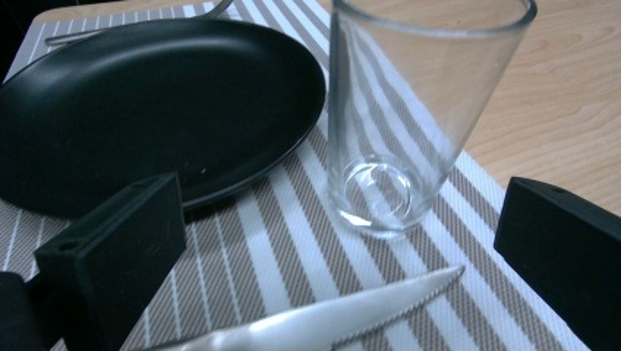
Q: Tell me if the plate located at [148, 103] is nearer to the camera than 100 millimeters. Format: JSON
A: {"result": false}
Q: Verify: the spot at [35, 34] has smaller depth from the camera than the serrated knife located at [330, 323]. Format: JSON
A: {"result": false}
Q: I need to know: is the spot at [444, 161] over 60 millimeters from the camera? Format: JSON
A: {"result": true}
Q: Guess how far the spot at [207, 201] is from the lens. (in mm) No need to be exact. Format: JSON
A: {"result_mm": 154}
